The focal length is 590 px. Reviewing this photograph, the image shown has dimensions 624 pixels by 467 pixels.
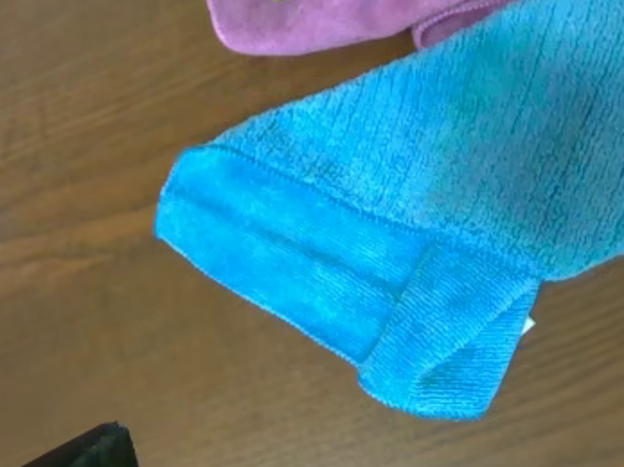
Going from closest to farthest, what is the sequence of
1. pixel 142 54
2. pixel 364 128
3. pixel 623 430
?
pixel 623 430 → pixel 364 128 → pixel 142 54

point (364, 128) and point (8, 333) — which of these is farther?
point (8, 333)

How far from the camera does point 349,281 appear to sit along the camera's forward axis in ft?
0.90

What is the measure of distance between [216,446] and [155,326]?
2.72 inches

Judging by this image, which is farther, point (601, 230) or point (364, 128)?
point (364, 128)

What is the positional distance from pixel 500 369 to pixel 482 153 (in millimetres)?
96

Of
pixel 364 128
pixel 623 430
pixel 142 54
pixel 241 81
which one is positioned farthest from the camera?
pixel 142 54

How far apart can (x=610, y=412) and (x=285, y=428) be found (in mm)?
146

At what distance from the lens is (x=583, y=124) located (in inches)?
9.24

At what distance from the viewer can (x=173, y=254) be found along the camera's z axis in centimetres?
31.7

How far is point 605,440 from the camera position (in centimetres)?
22.5

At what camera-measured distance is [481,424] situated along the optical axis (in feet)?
0.80

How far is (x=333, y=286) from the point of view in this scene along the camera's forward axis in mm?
275

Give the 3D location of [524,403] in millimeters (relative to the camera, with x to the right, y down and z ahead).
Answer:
(92, 74, 240)

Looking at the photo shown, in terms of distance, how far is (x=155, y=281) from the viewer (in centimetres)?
31.7

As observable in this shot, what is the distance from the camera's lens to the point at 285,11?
298mm

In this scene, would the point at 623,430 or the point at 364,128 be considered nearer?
the point at 623,430

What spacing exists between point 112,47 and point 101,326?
0.16 metres

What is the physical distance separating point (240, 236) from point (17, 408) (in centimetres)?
15.0

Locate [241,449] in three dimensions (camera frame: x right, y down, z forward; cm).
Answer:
(-3.2, 10.2, 28.0)

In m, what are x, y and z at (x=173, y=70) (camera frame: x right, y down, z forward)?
(-0.075, -0.091, 0.346)

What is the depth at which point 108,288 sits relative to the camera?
0.33m

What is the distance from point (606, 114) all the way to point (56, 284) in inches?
11.45
